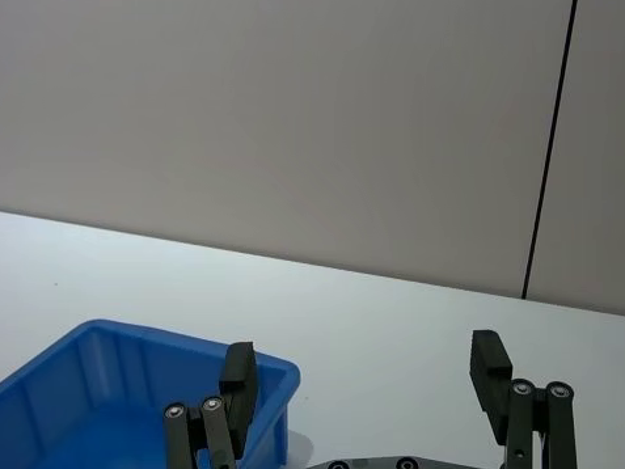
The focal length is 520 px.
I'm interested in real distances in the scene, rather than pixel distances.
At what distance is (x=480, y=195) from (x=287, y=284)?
9.26 inches

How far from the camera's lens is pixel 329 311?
0.545 m

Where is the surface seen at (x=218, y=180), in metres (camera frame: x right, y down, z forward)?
(-0.116, -0.068, 0.646)

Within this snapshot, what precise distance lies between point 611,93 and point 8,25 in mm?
701

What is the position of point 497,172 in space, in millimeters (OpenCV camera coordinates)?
(191, -64, 521)

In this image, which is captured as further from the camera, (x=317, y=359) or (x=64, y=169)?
(x=64, y=169)

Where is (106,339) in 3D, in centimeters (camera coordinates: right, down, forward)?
(-15.5, 8.0, 40.3)

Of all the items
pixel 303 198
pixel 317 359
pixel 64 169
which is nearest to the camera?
pixel 317 359

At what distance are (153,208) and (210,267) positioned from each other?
13.4cm

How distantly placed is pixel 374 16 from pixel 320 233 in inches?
10.00

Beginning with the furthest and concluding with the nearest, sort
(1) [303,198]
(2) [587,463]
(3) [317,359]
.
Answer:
(1) [303,198]
(3) [317,359]
(2) [587,463]

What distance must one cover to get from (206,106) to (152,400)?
344 millimetres

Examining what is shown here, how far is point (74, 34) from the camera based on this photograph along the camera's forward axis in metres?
0.635

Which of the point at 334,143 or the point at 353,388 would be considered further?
the point at 334,143

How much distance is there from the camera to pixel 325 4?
0.519 m

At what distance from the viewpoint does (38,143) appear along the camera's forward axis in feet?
2.374

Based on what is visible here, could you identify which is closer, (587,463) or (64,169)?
(587,463)

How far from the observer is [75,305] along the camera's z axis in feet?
1.832

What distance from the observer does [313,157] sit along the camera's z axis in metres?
0.589

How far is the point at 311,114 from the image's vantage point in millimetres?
571

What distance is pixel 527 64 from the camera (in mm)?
471

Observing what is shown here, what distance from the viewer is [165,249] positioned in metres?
0.676

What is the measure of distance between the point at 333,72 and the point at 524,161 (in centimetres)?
21.9
